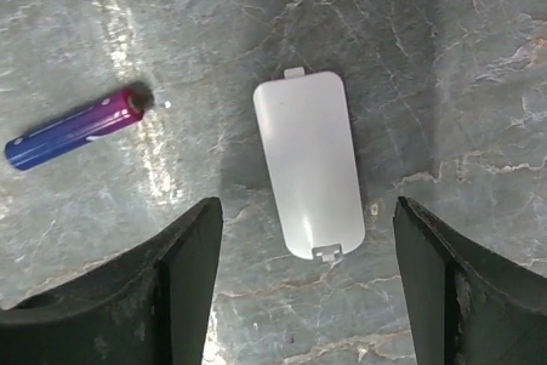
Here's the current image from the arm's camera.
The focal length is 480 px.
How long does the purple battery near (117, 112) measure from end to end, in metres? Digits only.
0.04

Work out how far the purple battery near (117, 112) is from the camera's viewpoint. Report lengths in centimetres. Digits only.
14

